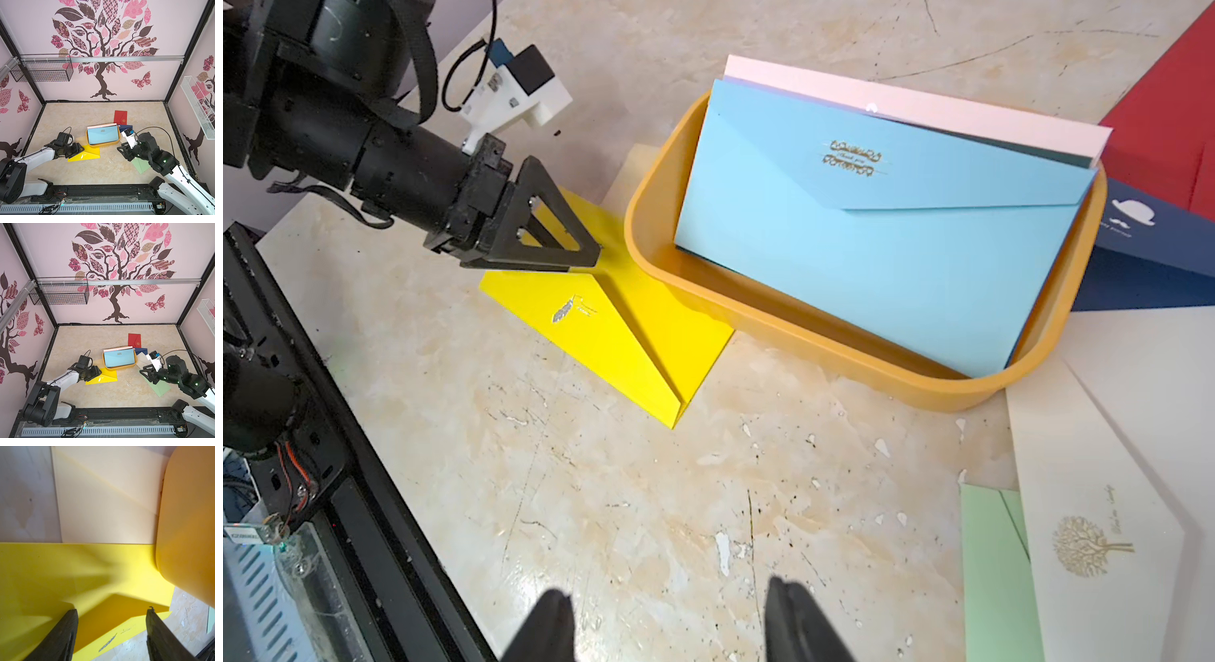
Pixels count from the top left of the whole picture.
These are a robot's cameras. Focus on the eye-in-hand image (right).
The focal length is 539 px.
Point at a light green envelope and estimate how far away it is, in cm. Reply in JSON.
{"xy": [992, 636], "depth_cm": 25.3}
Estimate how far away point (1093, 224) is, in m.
0.26
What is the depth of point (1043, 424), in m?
0.29
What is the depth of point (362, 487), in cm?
41.6
